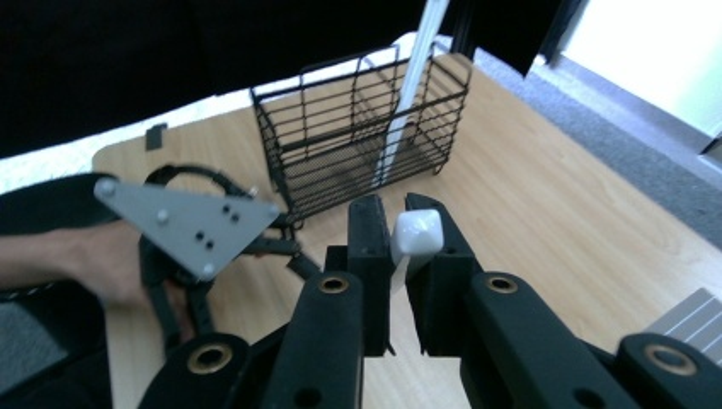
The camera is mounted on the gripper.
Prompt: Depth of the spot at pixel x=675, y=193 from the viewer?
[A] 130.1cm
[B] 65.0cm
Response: [A] 130.1cm

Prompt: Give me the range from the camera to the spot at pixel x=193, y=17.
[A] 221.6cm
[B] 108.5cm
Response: [B] 108.5cm

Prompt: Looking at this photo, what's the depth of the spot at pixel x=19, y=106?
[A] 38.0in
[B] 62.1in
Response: [A] 38.0in

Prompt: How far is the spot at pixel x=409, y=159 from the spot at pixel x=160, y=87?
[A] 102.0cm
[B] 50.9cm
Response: [A] 102.0cm

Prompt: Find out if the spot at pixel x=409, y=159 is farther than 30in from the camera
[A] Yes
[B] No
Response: [B] No

